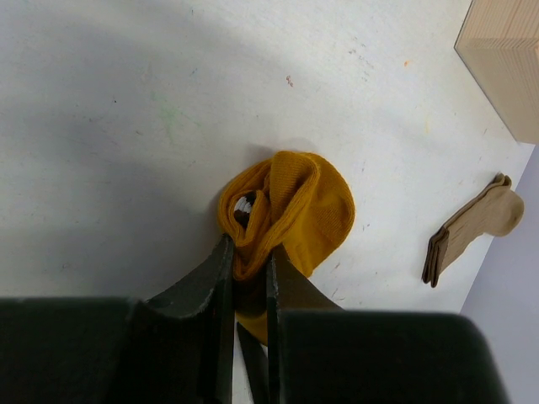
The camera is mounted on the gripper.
If this were one lens of a stereo pair, which would show the larger disparity between left and right images: the tan-brown sock at 467,231 or the mustard-orange sock at 307,198? the mustard-orange sock
From the camera's view, the tan-brown sock at 467,231 is not on which side of the mustard-orange sock at 307,198: right or left? left
Which way in the image would the tan-brown sock at 467,231 need to slide to cover the mustard-orange sock at 307,198, left or right? left
If a point cloud filter discards everything nearer than a cutoff distance, which of the tan-brown sock at 467,231 or the mustard-orange sock at 307,198 could survive while the other is cut? the tan-brown sock
